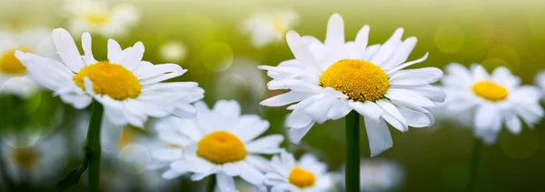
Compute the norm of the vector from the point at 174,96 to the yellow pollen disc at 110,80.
Straight line: 1.8 cm.
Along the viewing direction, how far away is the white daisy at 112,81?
Roughly 27.4 cm from the viewpoint.
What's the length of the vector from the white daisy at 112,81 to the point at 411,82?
approx 8.5 cm
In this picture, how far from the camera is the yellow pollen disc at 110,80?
The camera is 27.4 cm from the yellow pollen disc at 110,80.
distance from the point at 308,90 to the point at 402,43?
Best guess: 4.3 cm.
